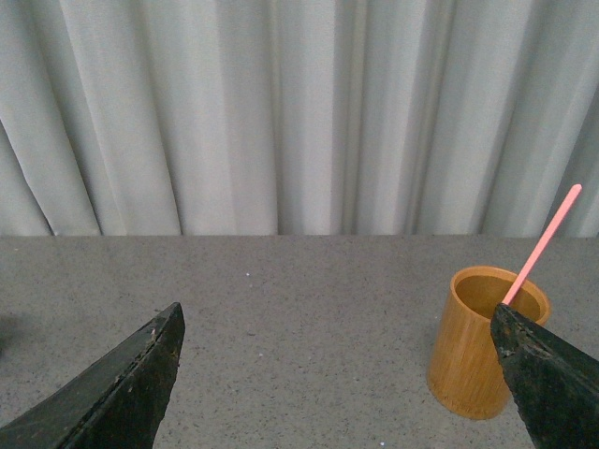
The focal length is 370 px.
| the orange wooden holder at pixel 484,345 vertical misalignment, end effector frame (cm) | down: 17.4 |
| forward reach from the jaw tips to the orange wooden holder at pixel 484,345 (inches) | 5.8 |
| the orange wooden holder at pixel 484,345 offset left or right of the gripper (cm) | right: 14.8 |
